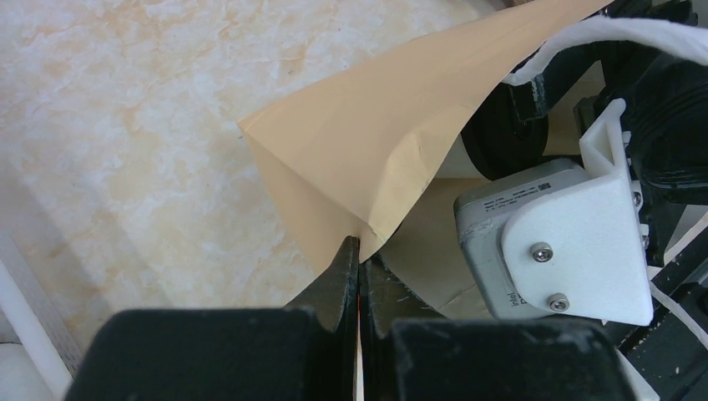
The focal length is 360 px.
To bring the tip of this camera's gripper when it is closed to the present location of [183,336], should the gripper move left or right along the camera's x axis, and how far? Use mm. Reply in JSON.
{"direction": "left", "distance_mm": 16}

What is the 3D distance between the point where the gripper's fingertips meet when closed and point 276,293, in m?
0.241

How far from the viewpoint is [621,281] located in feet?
0.324

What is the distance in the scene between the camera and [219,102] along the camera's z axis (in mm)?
413

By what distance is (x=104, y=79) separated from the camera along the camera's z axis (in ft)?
1.337

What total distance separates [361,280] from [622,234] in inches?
2.75

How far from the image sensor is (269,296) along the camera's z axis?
36.1 cm

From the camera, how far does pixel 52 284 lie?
0.346m

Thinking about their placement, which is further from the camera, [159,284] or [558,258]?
[159,284]

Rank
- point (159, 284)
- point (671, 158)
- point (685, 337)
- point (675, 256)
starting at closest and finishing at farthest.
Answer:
point (671, 158) < point (159, 284) < point (685, 337) < point (675, 256)

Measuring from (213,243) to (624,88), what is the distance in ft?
1.167

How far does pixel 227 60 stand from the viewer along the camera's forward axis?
1.405 feet

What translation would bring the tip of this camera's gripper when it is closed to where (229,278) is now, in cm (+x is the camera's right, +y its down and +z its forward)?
(-13.2, 5.9, 21.3)

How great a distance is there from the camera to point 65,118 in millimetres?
391

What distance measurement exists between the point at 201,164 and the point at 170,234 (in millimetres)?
80

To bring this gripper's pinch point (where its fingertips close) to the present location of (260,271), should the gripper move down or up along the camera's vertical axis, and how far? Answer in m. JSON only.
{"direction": "down", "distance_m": 0.053}

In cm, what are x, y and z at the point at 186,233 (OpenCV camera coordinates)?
(-17.9, 3.4, 37.0)

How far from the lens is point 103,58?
41.4 centimetres

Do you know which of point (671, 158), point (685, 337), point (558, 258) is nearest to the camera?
point (558, 258)

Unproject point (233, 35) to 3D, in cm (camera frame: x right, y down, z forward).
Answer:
(-15.5, -20.1, 43.8)

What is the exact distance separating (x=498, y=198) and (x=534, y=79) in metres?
0.049

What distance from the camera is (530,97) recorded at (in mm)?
130

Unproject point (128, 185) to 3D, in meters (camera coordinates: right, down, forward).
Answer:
(-0.245, -0.016, 0.378)

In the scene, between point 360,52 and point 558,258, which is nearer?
point 558,258

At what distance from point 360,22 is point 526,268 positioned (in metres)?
0.437

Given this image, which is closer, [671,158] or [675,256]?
[671,158]

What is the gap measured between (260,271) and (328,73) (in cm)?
24.5
